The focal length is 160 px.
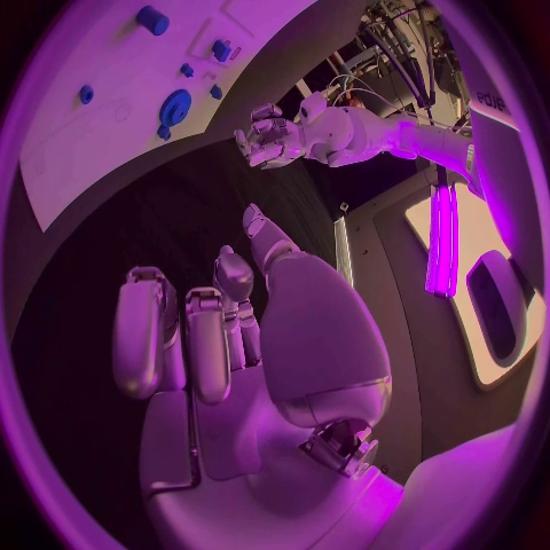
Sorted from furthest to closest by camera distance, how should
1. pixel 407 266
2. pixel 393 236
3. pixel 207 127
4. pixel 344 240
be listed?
pixel 344 240 → pixel 393 236 → pixel 407 266 → pixel 207 127

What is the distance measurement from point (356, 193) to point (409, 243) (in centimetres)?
158.7

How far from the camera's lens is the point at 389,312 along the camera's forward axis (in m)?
1.272

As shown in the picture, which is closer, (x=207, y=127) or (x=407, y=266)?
(x=207, y=127)

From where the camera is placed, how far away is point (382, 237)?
1.887 meters

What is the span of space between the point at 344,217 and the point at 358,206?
0.352 m

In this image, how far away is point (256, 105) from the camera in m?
0.423

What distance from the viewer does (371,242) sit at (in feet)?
6.572

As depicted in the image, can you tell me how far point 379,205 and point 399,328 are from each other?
2033 millimetres

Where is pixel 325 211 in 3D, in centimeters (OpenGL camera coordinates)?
(108.1, 100.2, -282.4)

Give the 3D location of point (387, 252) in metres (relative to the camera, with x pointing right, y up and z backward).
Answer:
(1.530, 0.235, -1.675)

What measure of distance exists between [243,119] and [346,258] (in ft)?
7.151

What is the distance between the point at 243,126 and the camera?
51.5 cm

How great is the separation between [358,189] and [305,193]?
1.426 m

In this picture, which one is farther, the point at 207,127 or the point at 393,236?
the point at 393,236

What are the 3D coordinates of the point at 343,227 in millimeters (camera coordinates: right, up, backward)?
(1417, 749, -2784)

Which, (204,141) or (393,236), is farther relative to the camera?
(393,236)

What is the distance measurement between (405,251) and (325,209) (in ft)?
5.698

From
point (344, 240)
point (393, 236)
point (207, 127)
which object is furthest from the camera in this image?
point (344, 240)

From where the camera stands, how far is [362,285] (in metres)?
1.710

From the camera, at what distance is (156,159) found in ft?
0.833

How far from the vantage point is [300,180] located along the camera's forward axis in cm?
214.6

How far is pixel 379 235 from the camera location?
1.944 metres
